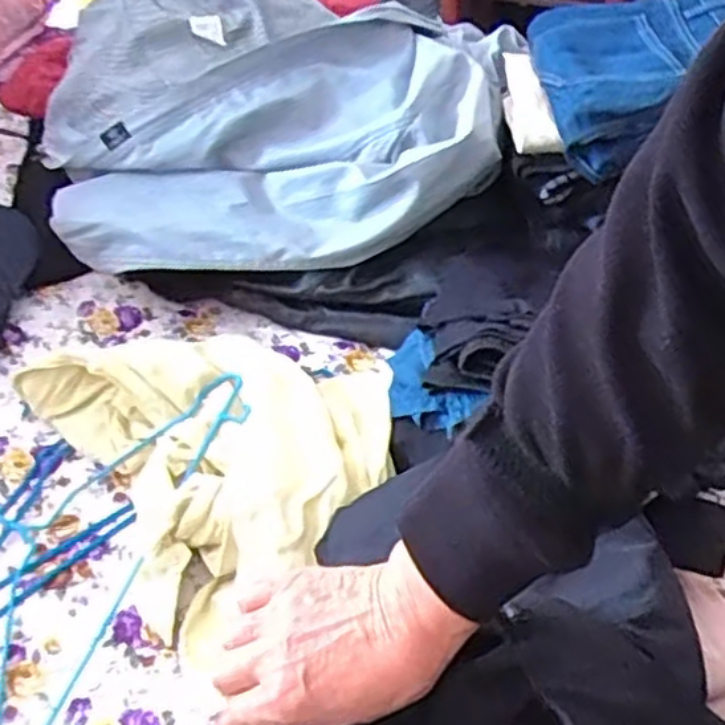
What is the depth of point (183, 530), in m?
0.788
